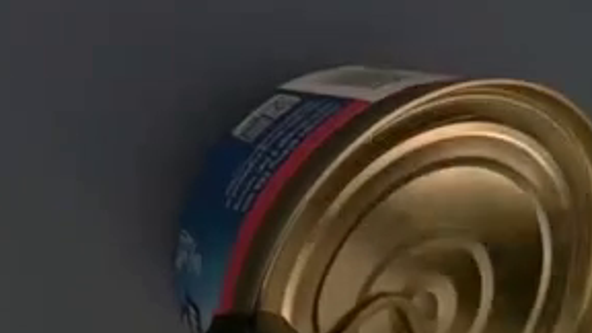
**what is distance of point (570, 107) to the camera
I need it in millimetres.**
Close to 125 millimetres.

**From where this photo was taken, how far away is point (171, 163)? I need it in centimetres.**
About 16 centimetres from the camera.

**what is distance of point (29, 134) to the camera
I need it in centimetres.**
I'd estimate 15 centimetres.

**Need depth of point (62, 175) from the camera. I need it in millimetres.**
Looks like 151 millimetres.

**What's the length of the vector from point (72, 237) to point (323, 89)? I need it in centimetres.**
Estimated: 7 centimetres.

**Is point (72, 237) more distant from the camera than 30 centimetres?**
No

